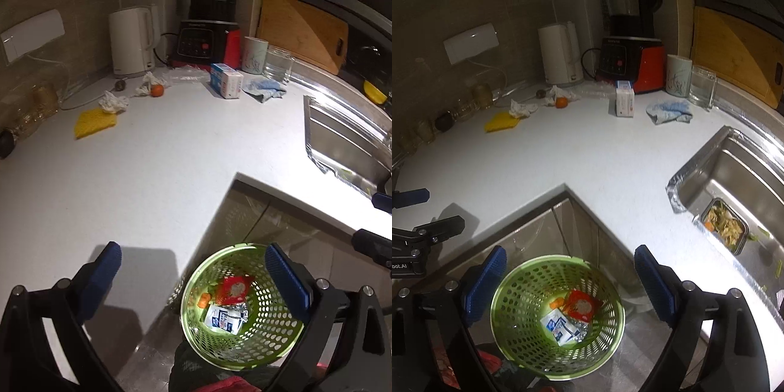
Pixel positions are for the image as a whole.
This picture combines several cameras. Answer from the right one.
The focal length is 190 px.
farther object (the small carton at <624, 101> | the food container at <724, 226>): the food container
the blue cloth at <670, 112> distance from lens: 0.383 metres
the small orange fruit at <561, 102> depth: 0.458 metres
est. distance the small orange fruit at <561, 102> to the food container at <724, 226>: 0.590 metres
